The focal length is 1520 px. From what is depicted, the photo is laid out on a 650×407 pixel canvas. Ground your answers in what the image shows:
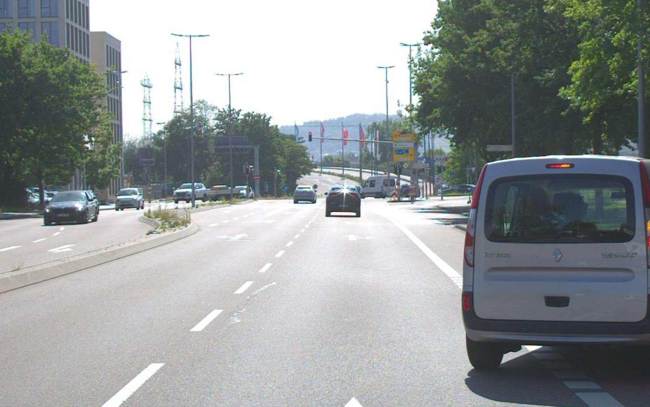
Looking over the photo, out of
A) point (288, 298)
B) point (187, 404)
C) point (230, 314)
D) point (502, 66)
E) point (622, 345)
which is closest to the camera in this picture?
point (187, 404)

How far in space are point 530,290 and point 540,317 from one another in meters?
0.23

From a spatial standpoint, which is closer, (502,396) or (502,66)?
(502,396)

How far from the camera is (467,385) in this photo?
1177cm

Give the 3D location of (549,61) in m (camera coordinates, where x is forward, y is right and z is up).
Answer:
(63.90, 9.47, 5.92)

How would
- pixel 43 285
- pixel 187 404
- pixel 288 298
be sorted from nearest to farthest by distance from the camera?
pixel 187 404 < pixel 288 298 < pixel 43 285

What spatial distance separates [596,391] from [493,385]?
2.76ft

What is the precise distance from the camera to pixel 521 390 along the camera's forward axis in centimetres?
1142

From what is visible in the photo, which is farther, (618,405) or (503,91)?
(503,91)

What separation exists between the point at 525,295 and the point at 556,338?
0.43 meters

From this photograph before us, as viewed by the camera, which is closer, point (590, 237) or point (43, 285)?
point (590, 237)

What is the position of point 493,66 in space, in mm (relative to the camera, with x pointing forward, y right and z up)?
(67992, 7553, 6094)

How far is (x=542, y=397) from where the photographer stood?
11122mm

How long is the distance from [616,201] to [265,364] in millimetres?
3373

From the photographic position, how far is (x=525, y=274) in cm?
1185

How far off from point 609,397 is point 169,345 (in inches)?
198

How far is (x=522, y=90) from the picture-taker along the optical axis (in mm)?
67105

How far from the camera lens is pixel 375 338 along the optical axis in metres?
15.4

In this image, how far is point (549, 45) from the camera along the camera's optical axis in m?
53.5

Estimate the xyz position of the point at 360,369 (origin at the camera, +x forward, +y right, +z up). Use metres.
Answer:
(12.74, 0.30, -1.39)

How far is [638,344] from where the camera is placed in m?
11.6

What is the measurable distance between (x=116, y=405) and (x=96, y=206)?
55830mm

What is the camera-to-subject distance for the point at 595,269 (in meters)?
11.7
